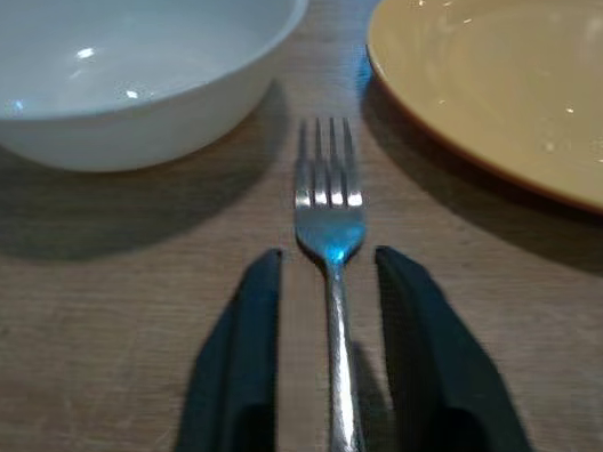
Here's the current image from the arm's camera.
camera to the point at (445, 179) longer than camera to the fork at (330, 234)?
Yep.

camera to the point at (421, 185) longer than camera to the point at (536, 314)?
Yep.

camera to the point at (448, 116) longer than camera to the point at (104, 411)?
Yep.

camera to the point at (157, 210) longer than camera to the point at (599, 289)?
Yep.

